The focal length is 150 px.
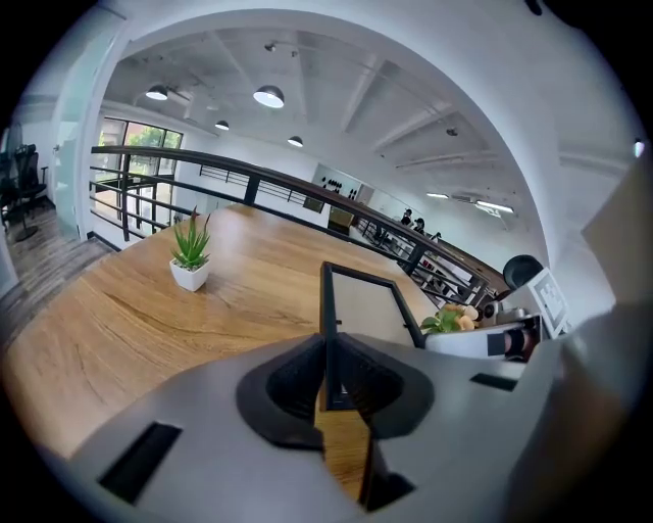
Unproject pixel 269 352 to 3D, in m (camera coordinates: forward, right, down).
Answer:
(0.076, -0.032, 0.053)

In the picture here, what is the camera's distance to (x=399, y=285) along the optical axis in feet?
2.005

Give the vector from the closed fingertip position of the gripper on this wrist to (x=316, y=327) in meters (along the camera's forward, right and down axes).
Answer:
(0.152, -0.027, 0.069)

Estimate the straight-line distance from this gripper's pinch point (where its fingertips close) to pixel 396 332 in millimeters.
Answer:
68

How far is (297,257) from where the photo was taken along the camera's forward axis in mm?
466

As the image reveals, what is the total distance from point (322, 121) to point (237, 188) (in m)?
3.663

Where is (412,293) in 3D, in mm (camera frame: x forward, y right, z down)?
(594, 362, 147)

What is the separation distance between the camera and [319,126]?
13.161ft

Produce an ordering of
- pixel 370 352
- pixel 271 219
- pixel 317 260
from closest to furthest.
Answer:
pixel 370 352 < pixel 317 260 < pixel 271 219

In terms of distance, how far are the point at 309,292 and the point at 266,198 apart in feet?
18.338

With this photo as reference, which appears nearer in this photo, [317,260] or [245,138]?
[317,260]

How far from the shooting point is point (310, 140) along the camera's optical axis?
439.6 centimetres

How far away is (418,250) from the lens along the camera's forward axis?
109.9 cm

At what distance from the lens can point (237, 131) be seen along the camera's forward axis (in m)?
3.947

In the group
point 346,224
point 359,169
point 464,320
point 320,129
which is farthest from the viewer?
point 346,224

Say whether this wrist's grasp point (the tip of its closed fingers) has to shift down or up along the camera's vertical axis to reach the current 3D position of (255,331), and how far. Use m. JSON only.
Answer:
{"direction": "down", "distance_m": 0.055}

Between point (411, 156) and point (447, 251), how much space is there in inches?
183.40

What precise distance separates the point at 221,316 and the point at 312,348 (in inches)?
7.44

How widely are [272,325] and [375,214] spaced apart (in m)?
0.901

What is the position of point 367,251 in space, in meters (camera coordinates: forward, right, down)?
(0.891, 0.240, -0.043)

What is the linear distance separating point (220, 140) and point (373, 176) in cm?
576.5

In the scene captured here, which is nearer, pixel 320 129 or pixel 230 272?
pixel 230 272

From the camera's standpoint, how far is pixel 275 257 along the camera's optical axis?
0.415 meters

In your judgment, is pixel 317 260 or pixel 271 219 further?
pixel 271 219

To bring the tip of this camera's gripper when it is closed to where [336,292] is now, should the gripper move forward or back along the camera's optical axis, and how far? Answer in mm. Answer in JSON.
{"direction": "forward", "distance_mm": 35}

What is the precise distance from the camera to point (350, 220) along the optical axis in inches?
235.97

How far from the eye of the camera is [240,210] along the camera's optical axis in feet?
2.098
